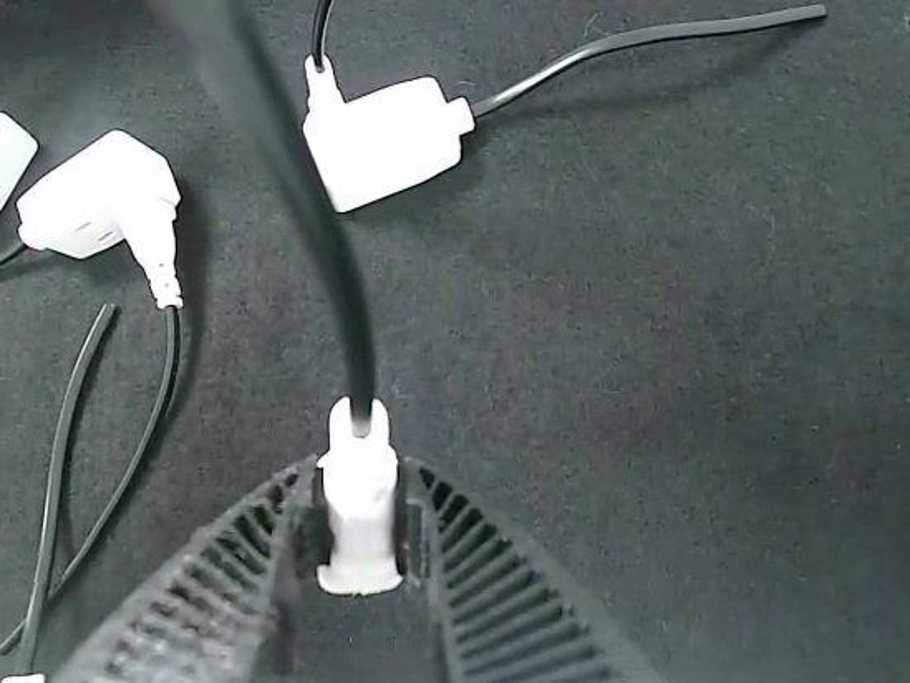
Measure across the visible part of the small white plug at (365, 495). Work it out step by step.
Actual size ≈ 1.2 cm
Edges: (325, 495), (395, 495)
Size in pixels = 395 - 325 = 70 px
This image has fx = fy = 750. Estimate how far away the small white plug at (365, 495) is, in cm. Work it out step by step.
Depth = focal length * actual size / size in pixels = 750 * 1.2 / 70 = 12.9 cm
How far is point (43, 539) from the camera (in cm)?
25.7
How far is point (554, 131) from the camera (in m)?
0.264
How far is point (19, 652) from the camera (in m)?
0.249
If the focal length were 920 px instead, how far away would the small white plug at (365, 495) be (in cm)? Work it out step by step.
Depth = focal length * actual size / size in pixels = 920 * 1.2 / 70 = 15.8 cm
